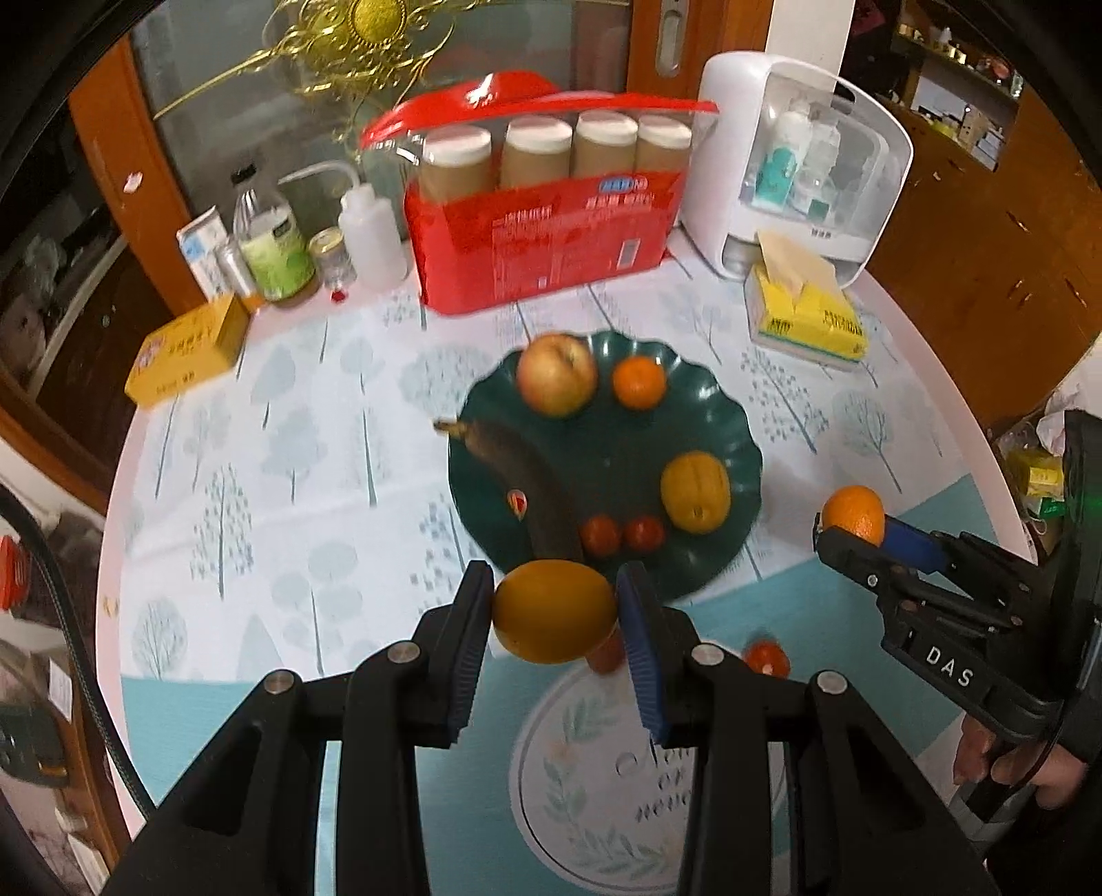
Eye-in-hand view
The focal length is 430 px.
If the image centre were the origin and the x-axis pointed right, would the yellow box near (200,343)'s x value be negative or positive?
negative

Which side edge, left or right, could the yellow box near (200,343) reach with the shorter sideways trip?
left

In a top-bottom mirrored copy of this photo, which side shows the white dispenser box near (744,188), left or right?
right

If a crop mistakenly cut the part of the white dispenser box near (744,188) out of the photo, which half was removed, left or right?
right

